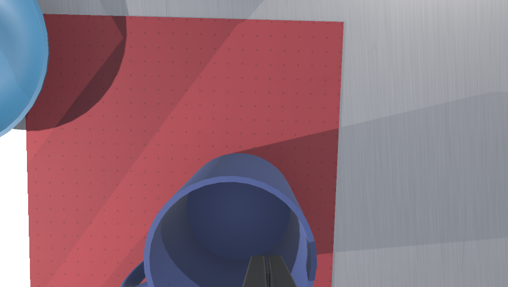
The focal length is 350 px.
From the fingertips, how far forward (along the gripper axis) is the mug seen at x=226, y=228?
approximately 10.2 cm
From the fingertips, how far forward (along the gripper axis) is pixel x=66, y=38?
approximately 11.1 cm
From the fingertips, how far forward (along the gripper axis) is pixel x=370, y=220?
approximately 10.6 cm
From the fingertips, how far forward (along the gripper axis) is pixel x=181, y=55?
approximately 11.0 cm
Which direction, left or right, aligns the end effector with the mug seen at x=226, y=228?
left
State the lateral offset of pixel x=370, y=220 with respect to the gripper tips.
right by 8.9 cm
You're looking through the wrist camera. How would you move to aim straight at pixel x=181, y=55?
left by 6.2 cm / up by 12.0 cm
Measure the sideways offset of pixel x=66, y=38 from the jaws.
left by 15.0 cm
